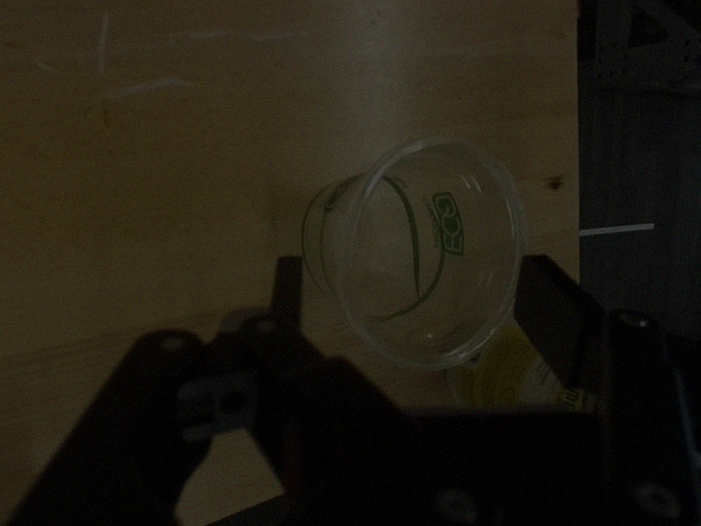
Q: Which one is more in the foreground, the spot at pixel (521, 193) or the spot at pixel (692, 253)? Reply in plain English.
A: In this photo, of the spot at pixel (521, 193) and the spot at pixel (692, 253), the one closer to the camera is the spot at pixel (521, 193).
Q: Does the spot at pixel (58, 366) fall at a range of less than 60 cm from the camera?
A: yes
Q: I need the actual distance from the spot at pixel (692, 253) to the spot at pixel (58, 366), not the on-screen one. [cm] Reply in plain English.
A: Measured point to point, the spot at pixel (692, 253) and the spot at pixel (58, 366) are 247.6 cm apart.
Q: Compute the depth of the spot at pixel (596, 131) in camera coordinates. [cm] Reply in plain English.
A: Measured from the camera, the spot at pixel (596, 131) is 182.1 cm away.
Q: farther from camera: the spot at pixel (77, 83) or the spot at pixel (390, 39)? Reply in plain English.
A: Comparing how far the spot at pixel (77, 83) and the spot at pixel (390, 39) are from the camera, the farther is the spot at pixel (390, 39).
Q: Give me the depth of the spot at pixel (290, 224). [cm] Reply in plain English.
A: In camera coordinates, the spot at pixel (290, 224) has a depth of 30.6 cm.
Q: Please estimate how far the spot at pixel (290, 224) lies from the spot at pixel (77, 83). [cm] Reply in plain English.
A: As the crow flies, the spot at pixel (290, 224) to the spot at pixel (77, 83) is 12.7 cm.
